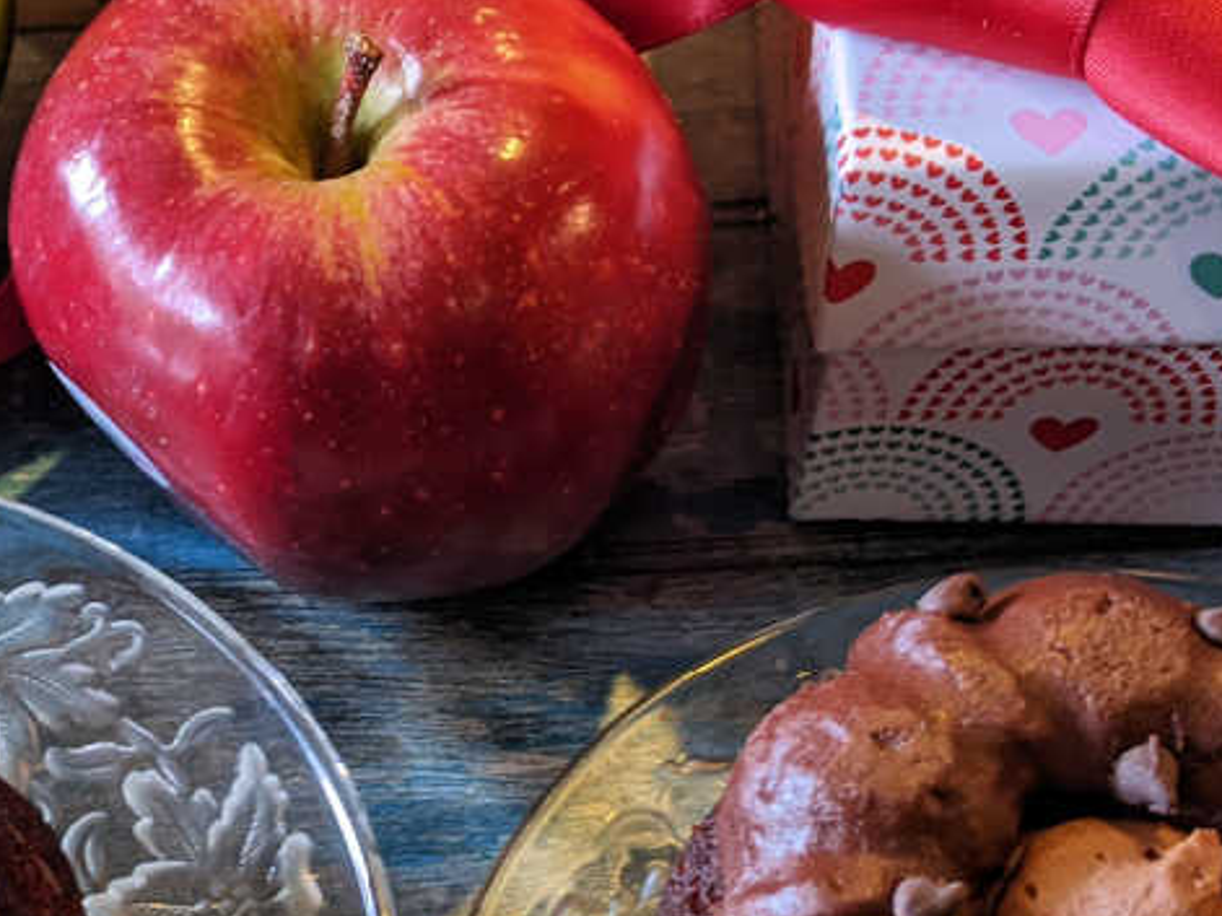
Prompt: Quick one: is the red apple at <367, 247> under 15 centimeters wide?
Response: yes

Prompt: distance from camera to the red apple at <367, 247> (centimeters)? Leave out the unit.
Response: 36.3

